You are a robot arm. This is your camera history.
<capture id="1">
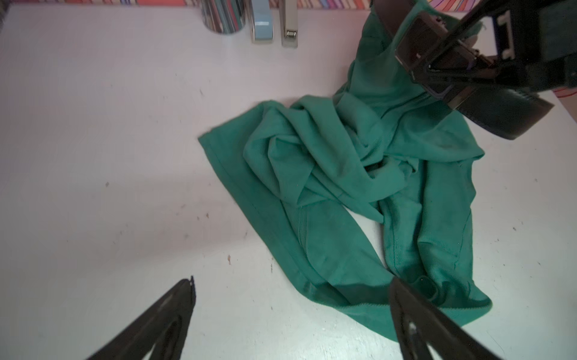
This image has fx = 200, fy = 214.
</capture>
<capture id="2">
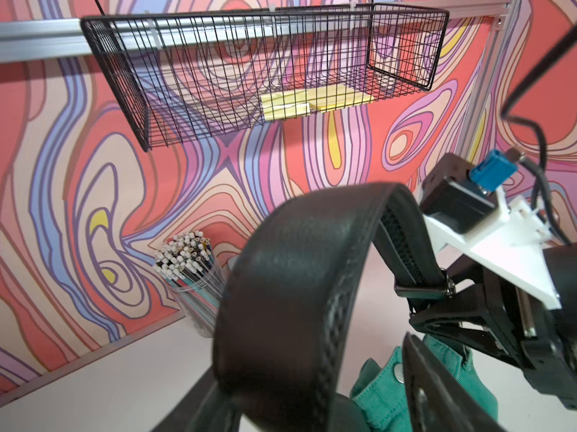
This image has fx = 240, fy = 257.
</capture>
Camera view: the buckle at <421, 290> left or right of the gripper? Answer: right
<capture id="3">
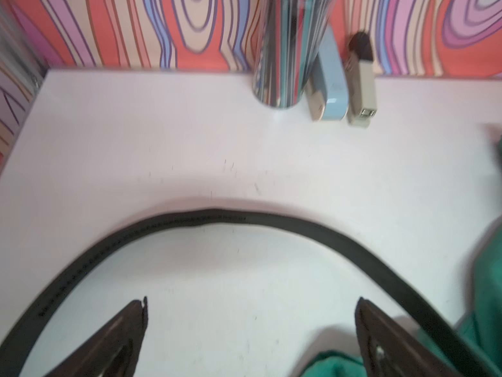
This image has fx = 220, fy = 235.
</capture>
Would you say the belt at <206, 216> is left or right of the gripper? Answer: left
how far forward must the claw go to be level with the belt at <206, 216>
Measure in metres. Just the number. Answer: 0.151
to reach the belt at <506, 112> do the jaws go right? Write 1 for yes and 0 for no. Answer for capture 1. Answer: 1
